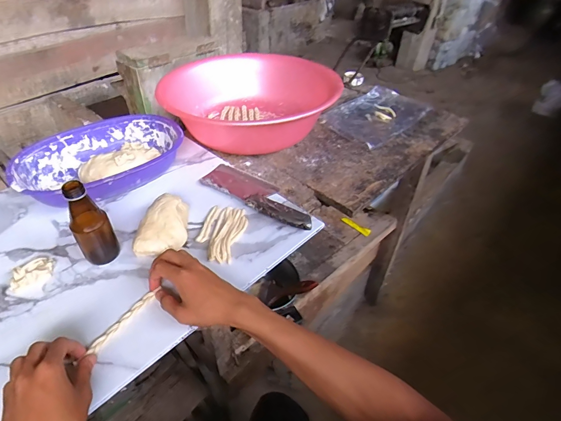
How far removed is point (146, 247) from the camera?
19.30 inches

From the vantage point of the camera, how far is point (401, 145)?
31.98 inches

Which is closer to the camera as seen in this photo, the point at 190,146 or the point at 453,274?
the point at 190,146

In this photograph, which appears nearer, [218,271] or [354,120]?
[218,271]

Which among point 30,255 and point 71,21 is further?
point 71,21

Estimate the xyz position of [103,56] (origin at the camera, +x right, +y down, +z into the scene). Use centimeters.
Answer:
(-90.4, -78.5, 163.9)

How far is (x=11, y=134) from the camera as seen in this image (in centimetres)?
137.6

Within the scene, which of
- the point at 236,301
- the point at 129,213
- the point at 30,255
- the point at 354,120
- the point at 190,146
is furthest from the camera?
the point at 354,120

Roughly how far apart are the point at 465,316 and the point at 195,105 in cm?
159.6

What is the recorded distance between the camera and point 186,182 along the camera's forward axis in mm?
649

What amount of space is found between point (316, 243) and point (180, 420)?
59.0cm

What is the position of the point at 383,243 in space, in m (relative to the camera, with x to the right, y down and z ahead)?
(0.362, 0.116, 1.230)

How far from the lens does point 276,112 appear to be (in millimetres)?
927

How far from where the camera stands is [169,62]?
1.066m

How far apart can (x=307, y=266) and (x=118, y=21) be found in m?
1.629

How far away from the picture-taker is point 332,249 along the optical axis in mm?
1017

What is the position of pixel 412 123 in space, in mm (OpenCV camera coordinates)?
(337, -224, 901)

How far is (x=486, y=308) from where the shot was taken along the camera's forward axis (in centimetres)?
164.5

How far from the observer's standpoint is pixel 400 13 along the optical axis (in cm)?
76.6

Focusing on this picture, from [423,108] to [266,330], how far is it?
2.606 ft

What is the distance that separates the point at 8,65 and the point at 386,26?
5.029 ft

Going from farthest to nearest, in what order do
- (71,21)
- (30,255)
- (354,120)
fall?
(71,21)
(354,120)
(30,255)

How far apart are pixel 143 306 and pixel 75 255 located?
161 mm
